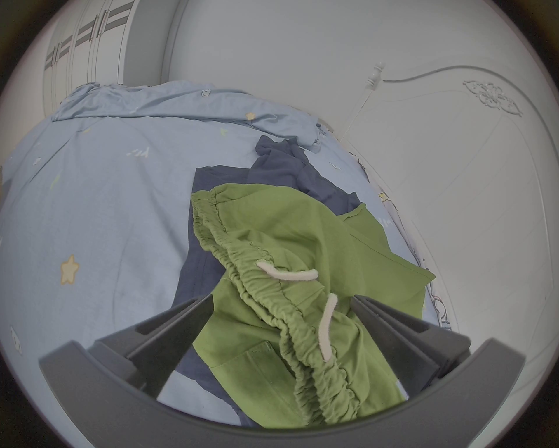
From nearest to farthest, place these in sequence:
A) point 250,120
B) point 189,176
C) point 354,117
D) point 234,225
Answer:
point 234,225 → point 189,176 → point 250,120 → point 354,117

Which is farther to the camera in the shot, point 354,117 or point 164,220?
point 354,117

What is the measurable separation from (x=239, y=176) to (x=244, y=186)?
84 mm

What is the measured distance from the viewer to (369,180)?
0.535 m

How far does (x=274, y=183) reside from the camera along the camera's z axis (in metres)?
0.260

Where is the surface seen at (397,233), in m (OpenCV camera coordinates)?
(0.348, 0.027, 0.376)

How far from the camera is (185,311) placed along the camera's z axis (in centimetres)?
6.2

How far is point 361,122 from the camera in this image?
66.3 cm

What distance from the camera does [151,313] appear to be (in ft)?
0.332

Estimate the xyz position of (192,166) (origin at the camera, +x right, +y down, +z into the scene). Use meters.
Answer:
(-0.157, -0.103, 0.239)

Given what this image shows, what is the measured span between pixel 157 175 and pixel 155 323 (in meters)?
0.241

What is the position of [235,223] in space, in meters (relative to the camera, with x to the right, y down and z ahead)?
(-0.046, 0.000, 0.154)

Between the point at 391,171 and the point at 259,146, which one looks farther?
the point at 391,171

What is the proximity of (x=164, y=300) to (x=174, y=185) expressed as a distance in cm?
16.4

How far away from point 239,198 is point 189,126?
341mm

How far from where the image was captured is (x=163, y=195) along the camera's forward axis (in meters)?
0.182

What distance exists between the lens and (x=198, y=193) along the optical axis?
168 mm

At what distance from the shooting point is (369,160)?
60.4 centimetres

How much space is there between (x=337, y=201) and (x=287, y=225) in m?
0.210

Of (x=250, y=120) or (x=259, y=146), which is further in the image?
(x=250, y=120)

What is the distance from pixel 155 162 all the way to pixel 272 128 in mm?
371

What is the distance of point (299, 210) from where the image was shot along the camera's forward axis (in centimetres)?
15.5

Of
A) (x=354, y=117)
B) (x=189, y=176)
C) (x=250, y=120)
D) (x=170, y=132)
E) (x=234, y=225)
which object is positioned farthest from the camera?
(x=354, y=117)
